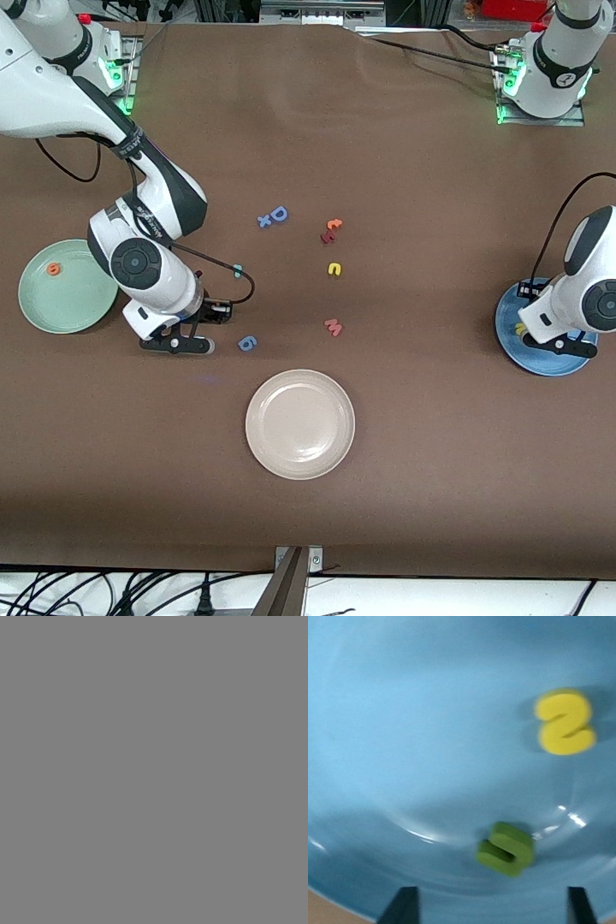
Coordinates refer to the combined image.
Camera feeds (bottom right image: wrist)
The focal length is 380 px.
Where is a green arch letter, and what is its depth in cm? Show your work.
Pixel: (505, 850)
Opposite edges: (487, 840), (532, 862)
Span in pixels = sqrt((532 - 487)^2 + (862 - 840)^2) = 50 px
True span: about 2.3 cm
Depth = focal length * true span / span in pixels = 380 * 2.3 / 50 = 17.5 cm
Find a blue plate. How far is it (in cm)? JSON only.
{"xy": [318, 717], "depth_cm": 15.2}
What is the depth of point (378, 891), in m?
0.184
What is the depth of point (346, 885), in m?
0.180
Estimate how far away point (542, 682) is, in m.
0.139
